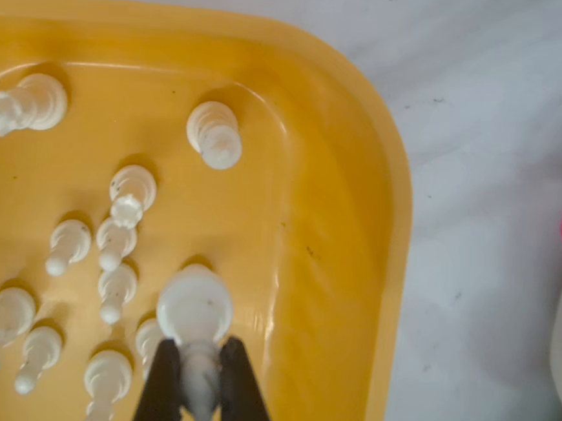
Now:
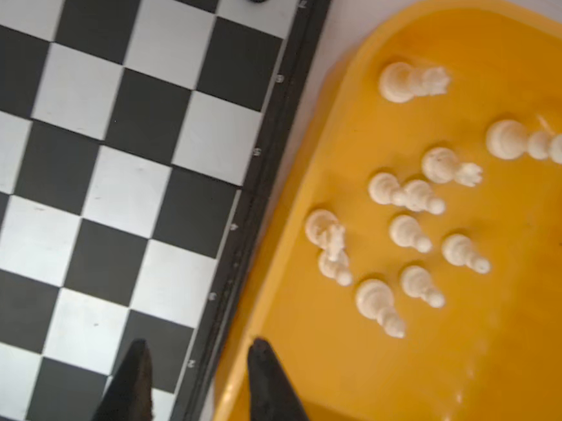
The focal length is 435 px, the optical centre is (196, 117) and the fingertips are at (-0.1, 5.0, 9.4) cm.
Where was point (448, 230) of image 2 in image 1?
[180, 263]
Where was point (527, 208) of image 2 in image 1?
[275, 204]
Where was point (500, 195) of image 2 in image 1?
[233, 199]
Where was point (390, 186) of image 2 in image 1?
[71, 239]
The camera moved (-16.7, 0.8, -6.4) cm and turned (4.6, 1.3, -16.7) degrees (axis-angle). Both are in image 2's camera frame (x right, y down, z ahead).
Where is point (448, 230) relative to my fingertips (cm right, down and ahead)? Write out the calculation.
Match in image 1: (180, 263)
Lens distortion: small
Corrected for the turn = (180, 263) rotated by (-4.6, -1.3, 16.7) degrees = (122, 290)
Shift in x = 122 - 448 = -326 px
Pixels from centre = 122 - 196 = -74 px
Depth = (focal length · move right - pixels from centre · move ahead) / shift = (435 · (-16.7) - (-74) · (-6.4)) / (-326) = (-7264.5 - 473.6) / (-326) = -7738.1 / (-326) = 23.7 cm
Right of the camera ≈ 13.8 cm
Down from the camera ≈ 5.8 cm
From the fingertips = (right, down, depth) - fingertips = (13.8, 5.8, 23.7) - (-0.1, 5.0, 9.4) = (13.9, 0.8, 14.3) cm
Between the fingers? no
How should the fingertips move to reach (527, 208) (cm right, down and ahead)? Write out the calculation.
Match in image 1: (275, 204)
Lens distortion: small
Corrected for the turn = (275, 204) rotated by (-4.6, -1.3, 16.7) degrees = (233, 258)
Shift in x = 233 - 527 = -294 px
Pixels from centre = 233 - 196 = 37 px
Depth = (focal length · move right - pixels from centre · move ahead) / shift = (435 · (-16.7) - 37 · (-6.4)) / (-294) = (-7264.5 - (-236.8)) / (-294) = -7027.7 / (-294) = 23.9 cm
Right of the camera ≈ 18.3 cm
Down from the camera ≈ 4.7 cm
From the fingertips = (right, down, depth) - fingertips = (18.3, 4.7, 23.9) - (-0.1, 5.0, 9.4) = (18.4, -0.3, 14.5) cm
Between the fingers? no
